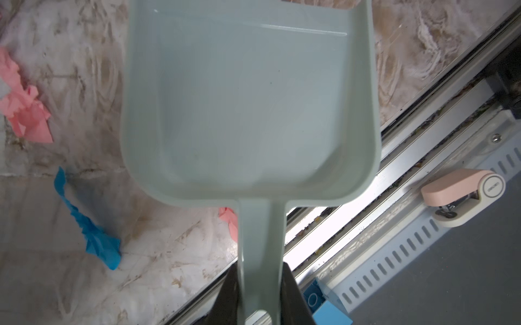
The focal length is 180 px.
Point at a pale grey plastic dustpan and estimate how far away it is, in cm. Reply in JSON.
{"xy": [250, 126], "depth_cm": 10.5}
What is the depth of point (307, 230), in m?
0.219
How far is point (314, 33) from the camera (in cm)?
11.1
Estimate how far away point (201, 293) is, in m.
0.221
